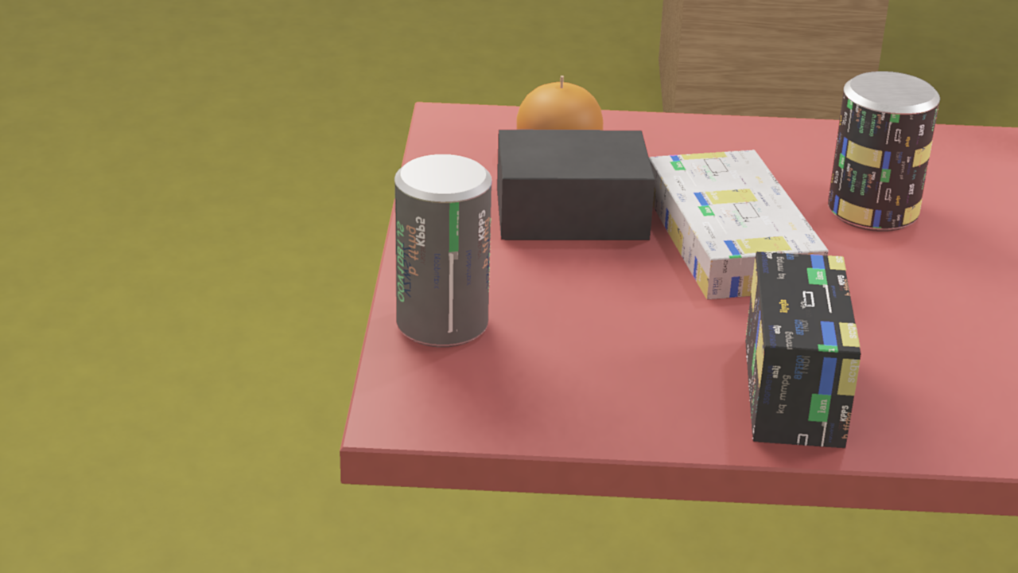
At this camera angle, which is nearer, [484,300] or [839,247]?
[484,300]

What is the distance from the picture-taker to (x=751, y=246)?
122.1 centimetres

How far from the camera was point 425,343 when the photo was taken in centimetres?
115.2

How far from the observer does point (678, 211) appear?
4.179 feet

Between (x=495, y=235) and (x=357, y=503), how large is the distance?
93.3cm

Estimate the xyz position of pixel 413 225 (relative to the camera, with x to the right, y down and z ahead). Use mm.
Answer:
(-65, -41, 1109)

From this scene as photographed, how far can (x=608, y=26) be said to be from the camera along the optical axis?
3594 millimetres

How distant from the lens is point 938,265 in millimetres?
1276

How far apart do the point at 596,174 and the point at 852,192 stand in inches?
8.26

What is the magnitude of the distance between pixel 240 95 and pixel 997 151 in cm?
203.8

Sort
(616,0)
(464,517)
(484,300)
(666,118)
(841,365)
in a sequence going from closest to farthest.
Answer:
(841,365) < (484,300) < (666,118) < (464,517) < (616,0)

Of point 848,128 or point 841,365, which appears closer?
point 841,365

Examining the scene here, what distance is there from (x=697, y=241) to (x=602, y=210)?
0.289 feet

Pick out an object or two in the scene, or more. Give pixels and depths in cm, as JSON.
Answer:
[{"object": "can", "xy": [442, 250], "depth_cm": 111.2}]

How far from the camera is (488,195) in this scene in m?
1.115

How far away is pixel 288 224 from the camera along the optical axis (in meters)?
2.793

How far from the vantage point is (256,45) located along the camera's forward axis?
345.0 cm

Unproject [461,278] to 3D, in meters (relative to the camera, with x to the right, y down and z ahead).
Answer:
(-0.032, -0.006, 1.127)
